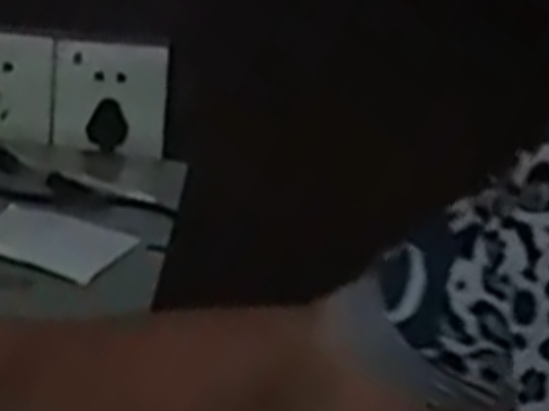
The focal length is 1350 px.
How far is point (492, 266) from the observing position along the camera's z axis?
54.8 cm

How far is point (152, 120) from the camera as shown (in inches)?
41.88

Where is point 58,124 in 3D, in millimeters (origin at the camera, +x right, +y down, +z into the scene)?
(-171, -64, 1058)

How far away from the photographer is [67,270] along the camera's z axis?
818 millimetres

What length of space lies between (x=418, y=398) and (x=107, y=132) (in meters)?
0.529

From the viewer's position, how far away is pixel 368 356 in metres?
0.587

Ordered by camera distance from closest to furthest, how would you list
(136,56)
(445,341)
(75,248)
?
(445,341), (75,248), (136,56)

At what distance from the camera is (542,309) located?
535 millimetres

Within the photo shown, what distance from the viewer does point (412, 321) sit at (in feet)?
1.873

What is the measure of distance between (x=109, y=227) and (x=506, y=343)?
15.72 inches

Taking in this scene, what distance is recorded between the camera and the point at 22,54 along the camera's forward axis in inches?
41.04

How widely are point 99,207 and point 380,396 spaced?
1.212 feet

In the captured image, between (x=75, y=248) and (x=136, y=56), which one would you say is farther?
(x=136, y=56)

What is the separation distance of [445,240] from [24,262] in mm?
339

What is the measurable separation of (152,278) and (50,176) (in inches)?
6.29

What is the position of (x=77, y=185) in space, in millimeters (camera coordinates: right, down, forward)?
(-139, -14, 946)

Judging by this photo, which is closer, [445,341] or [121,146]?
[445,341]

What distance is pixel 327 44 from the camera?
3.594 feet

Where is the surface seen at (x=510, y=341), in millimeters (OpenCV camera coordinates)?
(94, 54, 545)

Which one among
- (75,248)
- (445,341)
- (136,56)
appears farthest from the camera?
(136,56)

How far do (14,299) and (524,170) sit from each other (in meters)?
0.356

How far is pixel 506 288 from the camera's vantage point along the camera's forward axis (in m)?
0.544

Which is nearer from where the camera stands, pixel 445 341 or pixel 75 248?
pixel 445 341
